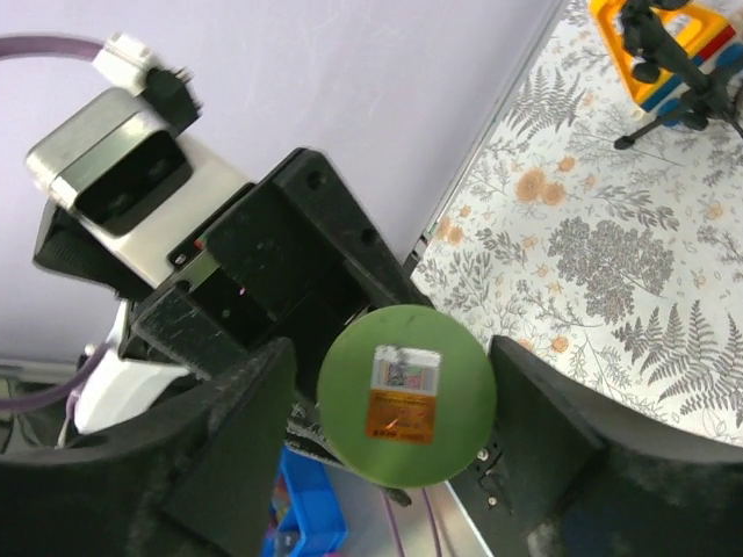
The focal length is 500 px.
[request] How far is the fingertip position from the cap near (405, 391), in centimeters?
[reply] 1.7
